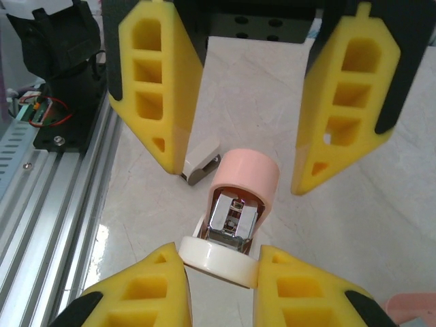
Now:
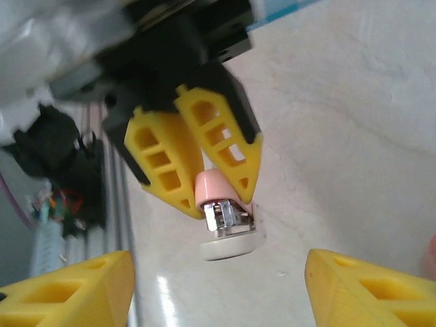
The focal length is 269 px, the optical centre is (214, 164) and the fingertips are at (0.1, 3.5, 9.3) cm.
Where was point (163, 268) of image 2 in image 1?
[129, 218]
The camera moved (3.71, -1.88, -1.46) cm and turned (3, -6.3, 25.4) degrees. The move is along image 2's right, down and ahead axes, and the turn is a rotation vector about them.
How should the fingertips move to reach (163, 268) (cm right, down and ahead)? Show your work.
Same point in image 1: (129, 218)
Lens distortion: small
Corrected for the turn = (129, 218) rotated by (-3, 6.3, -25.4) degrees = (192, 256)
Shift in x = 192 − 163 = 29 px
Pixels from centre = 192 − 214 = -22 px
Depth = (focal length × move right − pixels from centre × move ahead) ÷ shift = (269 × 3.71 − (-22) × (-1.46)) ÷ 29 = (997.99 − 32.12) ÷ 29 = 965.87 ÷ 29 = 33.3 cm
Right of the camera = (x − centre x) × depth ÷ focal length = (163 − 214) × 33.3 ÷ 269 = -6.3 cm
Down from the camera = (y − centre y) × depth ÷ focal length = (268 − 164) × 33.3 ÷ 269 = 12.9 cm
From the fingertips = (right, down, depth) − fingertips = (-6.3, 12.9, 33.3) − (0.1, 3.5, 9.3) = (-6.4, 9.4, 24.0) cm
Between the fingers? no
